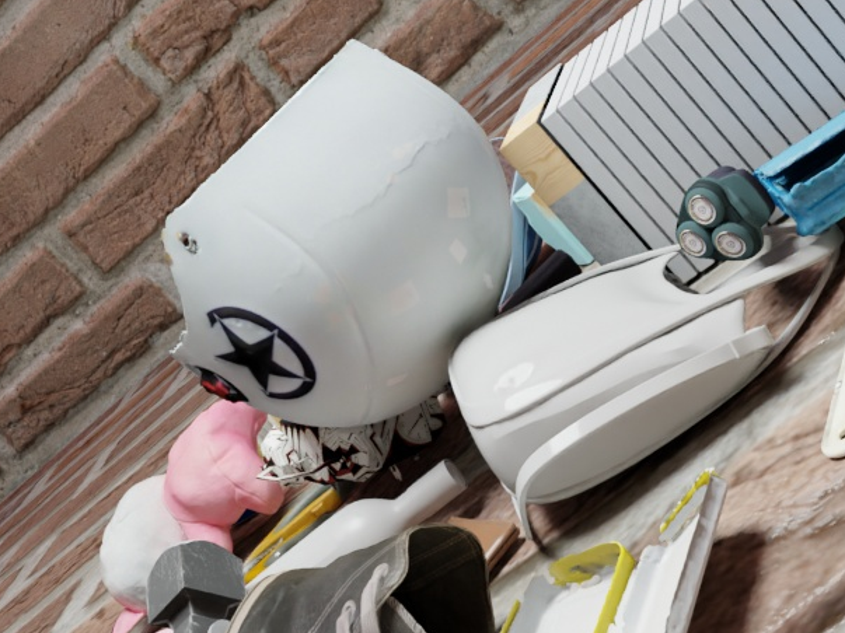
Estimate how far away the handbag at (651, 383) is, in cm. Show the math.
Edge pixels: (503, 487), (835, 226)
Physical span ≈ 22.4 cm
Span in pixels = sqrt((835 - 503)^2 + (487 - 226)^2) = 422 px
Focal length ≈ 1290 px
Distance = focal length * physical span / span in pixels = 1290 * 22.4 / 422 = 68.5 cm
